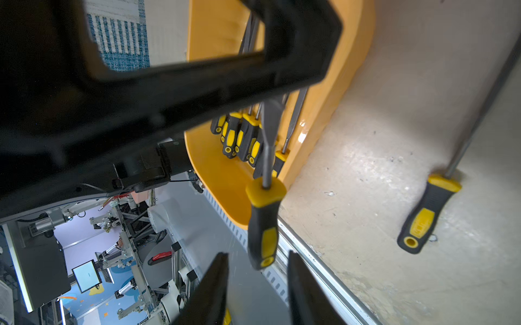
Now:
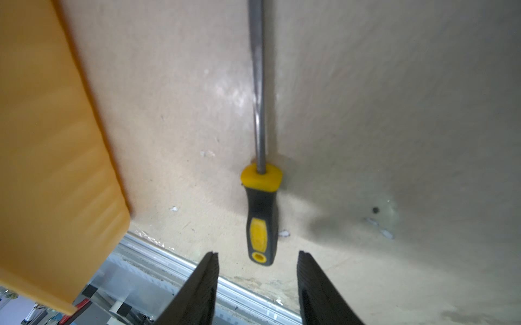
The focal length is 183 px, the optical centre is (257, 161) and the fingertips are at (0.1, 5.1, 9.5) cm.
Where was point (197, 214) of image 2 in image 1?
[349, 202]
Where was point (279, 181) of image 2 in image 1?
[457, 189]
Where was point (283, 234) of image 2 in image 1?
[430, 238]
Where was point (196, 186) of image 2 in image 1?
[366, 180]
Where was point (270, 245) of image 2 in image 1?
[427, 235]
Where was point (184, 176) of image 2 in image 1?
[361, 171]
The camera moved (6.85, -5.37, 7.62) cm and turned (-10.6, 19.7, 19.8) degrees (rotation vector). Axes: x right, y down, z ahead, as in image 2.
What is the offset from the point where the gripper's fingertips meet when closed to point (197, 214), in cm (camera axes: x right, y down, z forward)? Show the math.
Match in image 1: (349, 202)
Lens distortion: small
Corrected for the turn = (349, 202) rotated by (10.6, -19.7, -19.8) degrees = (282, 146)
Disparity in x = 282 − 197 = 85 px
Pixels from centre = 282 − 257 = 25 px
Depth = (focal length × move right − pixels from centre × move ahead) ÷ disparity = (183 × 6.85 − 25 × 7.62) ÷ 85 = (1253.55 − 190.5) ÷ 85 = 1063.05 ÷ 85 = 12.5 cm
Right of the camera ≈ -4.1 cm
Down from the camera ≈ 3.4 cm
Offset = (right, down, depth) − fingertips = (-4.1, 3.4, 12.5) − (0.1, 5.1, 9.5) = (-4.2, -1.7, 3.0) cm
Would closing now pinch that exact spot? no
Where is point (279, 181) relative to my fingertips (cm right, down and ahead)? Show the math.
Match in image 1: (457, 189)
Lens distortion: small
Corrected for the turn = (457, 189) rotated by (10.6, -19.7, -19.8) degrees = (350, 108)
Disparity in y = 108 − 181 = -73 px
Pixels from centre = 108 − 161 = -53 px
Depth = (focal length × move down − pixels from centre × move ahead) ÷ disparity = (183 × (-5.37) − (-53) × 7.62) ÷ (-73) = (-982.71 − (-403.86)) ÷ (-73) = -578.85 ÷ (-73) = 7.9 cm
Right of the camera = (x − centre x) × depth ÷ focal length = (279 − 257) × 7.9 ÷ 183 = 0.9 cm
Down from the camera = (y − centre y) × depth ÷ focal length = (181 − 161) × 7.9 ÷ 183 = 0.9 cm
Offset = (right, down, depth) − fingertips = (0.9, 0.9, 7.9) − (0.1, 5.1, 9.5) = (0.8, -4.2, -1.6) cm
Would closing now pinch that exact spot? no
